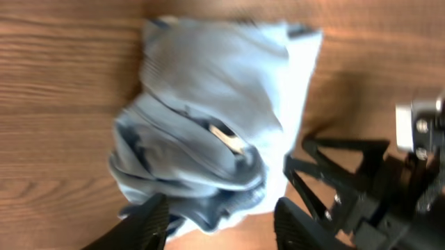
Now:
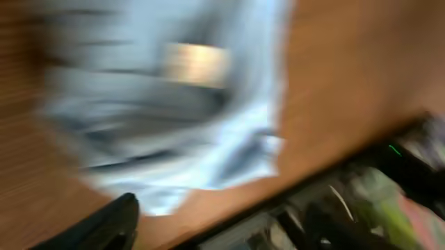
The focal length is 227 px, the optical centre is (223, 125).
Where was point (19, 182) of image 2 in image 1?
[75, 161]
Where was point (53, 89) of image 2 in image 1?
[131, 103]
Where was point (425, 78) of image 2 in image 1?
out of view
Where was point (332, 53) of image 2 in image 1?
hidden
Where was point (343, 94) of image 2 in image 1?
hidden
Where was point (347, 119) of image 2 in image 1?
hidden
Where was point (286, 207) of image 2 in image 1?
out of view
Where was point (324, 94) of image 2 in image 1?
hidden
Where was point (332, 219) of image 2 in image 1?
on the gripper
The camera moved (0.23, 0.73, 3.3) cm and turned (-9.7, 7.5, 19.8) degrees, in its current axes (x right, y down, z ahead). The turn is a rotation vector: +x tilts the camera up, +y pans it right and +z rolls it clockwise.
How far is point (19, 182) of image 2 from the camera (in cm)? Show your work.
In image 1: (75, 161)
Lens distortion: small
With the camera's turn undone = (75, 161) rotated by (9.7, -7.5, -19.8) degrees = (51, 181)
Parallax in x = 51 - 19 = 32 px
Pixels from centre = 51 - 223 = -172 px
Depth = (focal length × move right - pixels from centre × move ahead) / parallax = (227 × 0.23 - (-172) × 3.3) / 32 = (52.21 - (-567.6)) / 32 = 619.81 / 32 = 19.4 cm
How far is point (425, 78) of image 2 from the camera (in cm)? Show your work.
In image 1: out of view, so can't triangulate
Depth ≈ 38.9 cm
